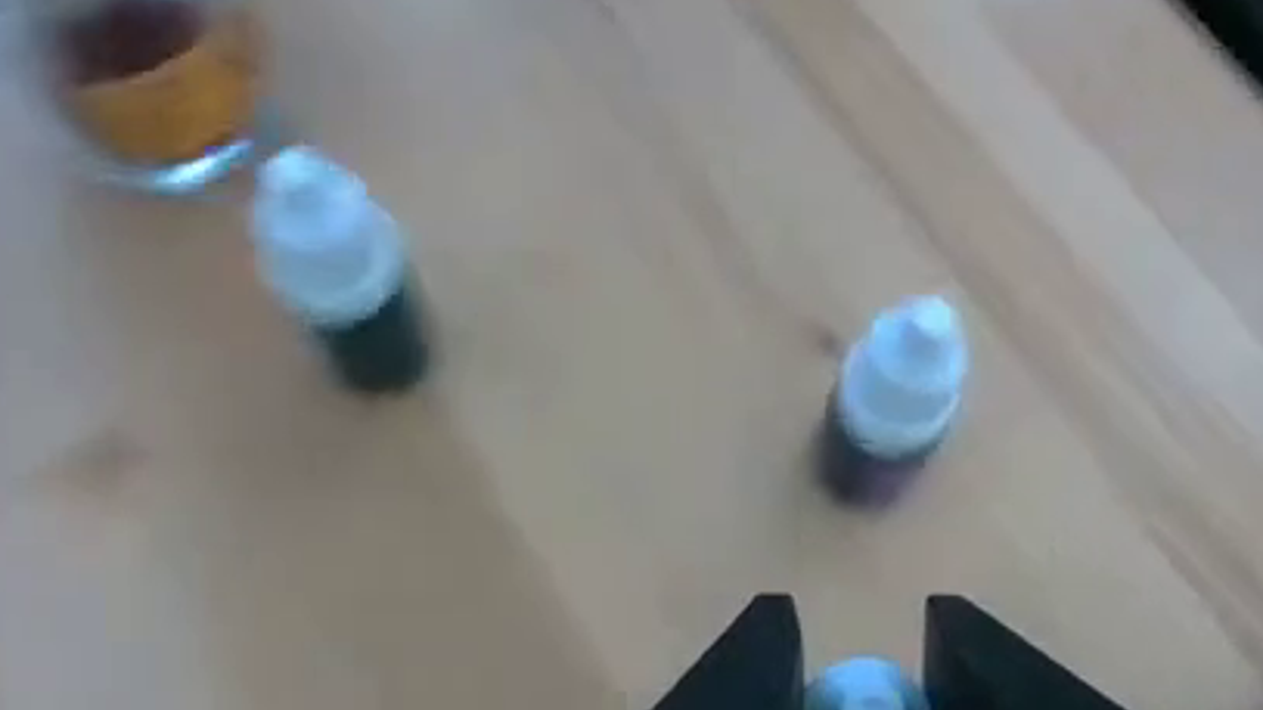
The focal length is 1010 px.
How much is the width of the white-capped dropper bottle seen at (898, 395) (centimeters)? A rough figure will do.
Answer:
2 cm.
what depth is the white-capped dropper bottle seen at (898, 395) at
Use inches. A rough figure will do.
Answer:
5 in.
